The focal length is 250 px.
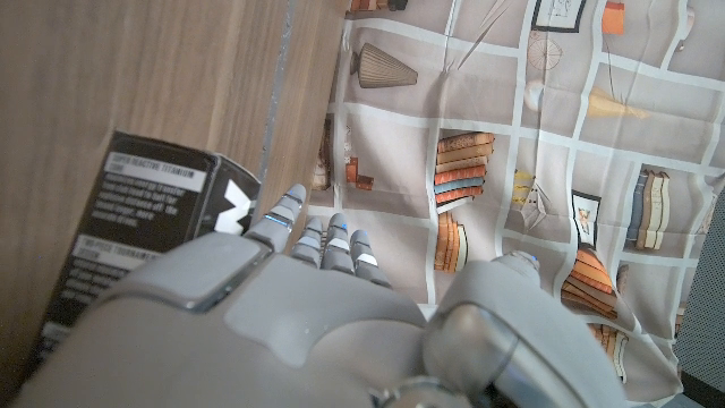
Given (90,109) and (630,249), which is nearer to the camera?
(90,109)

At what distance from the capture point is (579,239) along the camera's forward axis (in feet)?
1.672

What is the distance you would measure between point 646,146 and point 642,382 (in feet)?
1.637

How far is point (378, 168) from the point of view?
19.96 inches

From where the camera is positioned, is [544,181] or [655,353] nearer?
[544,181]

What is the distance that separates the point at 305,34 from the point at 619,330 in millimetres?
816

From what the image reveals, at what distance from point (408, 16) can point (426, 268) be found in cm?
46.5

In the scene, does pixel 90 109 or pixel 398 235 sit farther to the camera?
pixel 398 235

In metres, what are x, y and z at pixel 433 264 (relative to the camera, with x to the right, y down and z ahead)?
(0.142, 0.104, 0.546)

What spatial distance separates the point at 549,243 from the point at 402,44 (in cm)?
47.2

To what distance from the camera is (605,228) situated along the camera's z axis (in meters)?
0.556

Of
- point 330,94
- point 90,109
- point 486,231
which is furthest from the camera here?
point 486,231

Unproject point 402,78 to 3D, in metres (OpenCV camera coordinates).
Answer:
(0.070, -0.247, 0.503)

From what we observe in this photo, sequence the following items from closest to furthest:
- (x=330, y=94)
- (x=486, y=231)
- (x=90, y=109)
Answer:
1. (x=90, y=109)
2. (x=330, y=94)
3. (x=486, y=231)

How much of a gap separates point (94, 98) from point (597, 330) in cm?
84.1

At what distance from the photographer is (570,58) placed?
504 mm

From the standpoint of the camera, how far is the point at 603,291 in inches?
20.69

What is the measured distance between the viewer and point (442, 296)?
54.9 centimetres

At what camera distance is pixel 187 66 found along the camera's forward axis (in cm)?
12.7

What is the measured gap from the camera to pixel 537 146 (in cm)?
49.9

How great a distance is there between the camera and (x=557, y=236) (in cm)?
50.7

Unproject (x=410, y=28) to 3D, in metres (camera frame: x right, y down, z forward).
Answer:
(0.083, -0.328, 0.487)

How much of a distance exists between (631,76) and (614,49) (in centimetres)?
6.4
